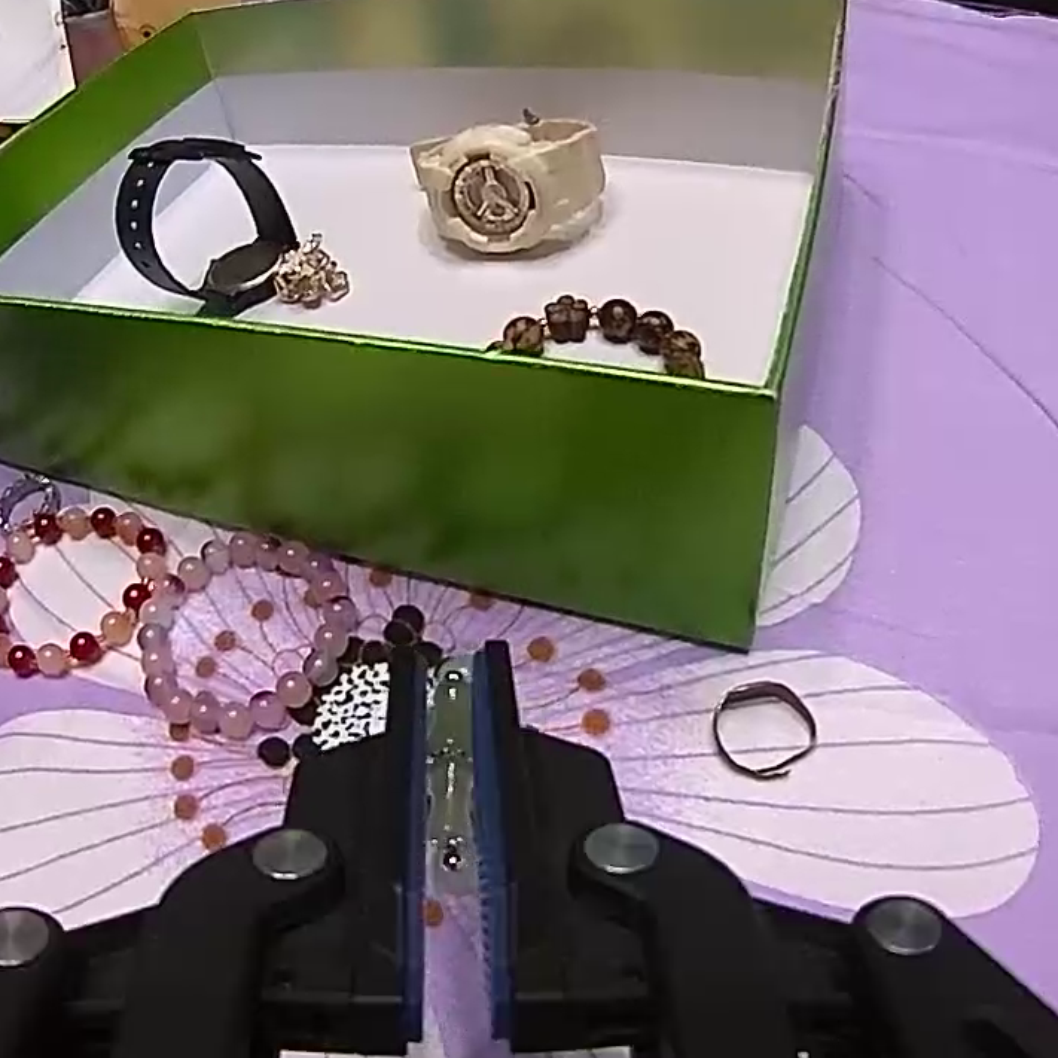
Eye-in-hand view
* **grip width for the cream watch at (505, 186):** 0.042 m
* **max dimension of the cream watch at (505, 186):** 0.060 m
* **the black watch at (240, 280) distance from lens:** 0.316 m
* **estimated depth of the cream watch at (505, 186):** 0.290 m
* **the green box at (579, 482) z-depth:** 0.168 m
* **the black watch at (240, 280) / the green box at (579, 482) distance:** 0.189 m
